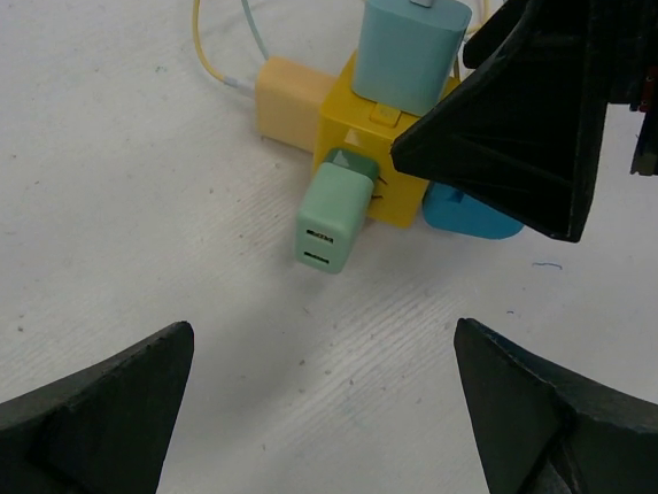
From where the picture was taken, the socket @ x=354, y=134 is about 202 millimetres away.
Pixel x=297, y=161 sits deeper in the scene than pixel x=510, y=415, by 174 millimetres.
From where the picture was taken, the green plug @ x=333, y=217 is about 188 millimetres away.
